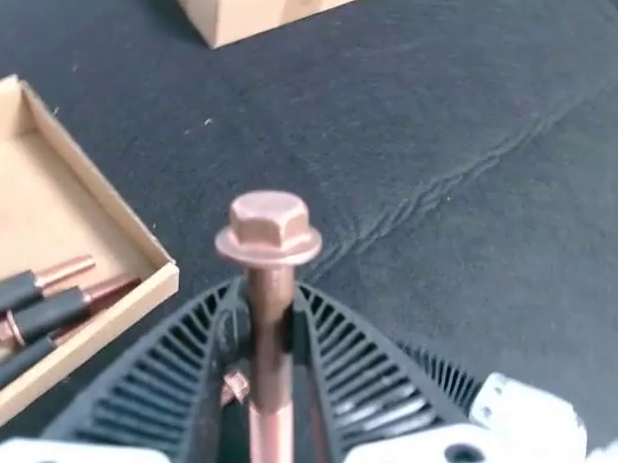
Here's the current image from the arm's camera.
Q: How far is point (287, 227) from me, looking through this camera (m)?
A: 0.113
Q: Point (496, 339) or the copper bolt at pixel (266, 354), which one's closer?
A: copper bolt at pixel (266, 354)
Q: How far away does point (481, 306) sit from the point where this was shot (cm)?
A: 35.1
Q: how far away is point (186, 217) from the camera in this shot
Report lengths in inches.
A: 13.2
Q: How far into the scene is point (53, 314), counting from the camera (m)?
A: 0.288
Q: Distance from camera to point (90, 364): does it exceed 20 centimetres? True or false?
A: true
